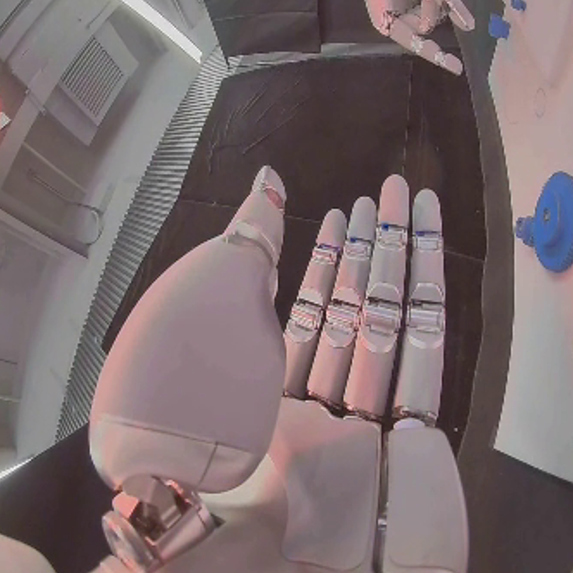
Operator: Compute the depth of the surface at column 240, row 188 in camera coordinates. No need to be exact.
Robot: 38 in
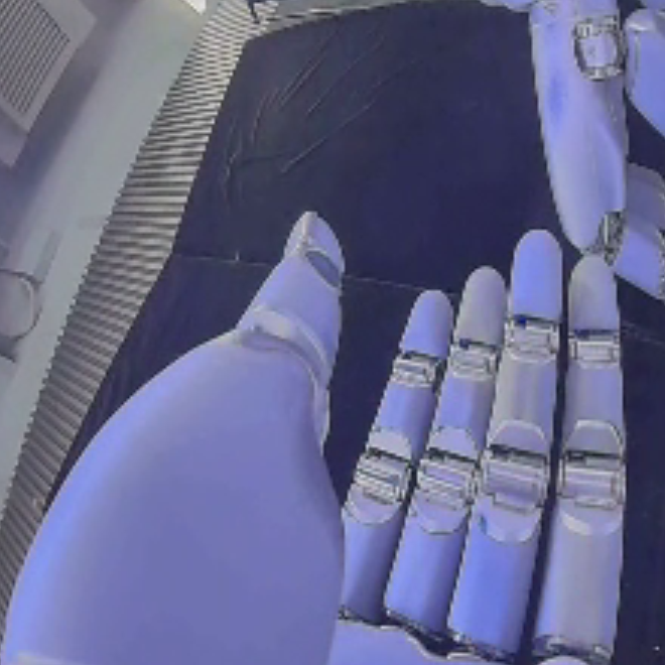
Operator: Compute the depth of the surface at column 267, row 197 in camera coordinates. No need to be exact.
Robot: 42 in
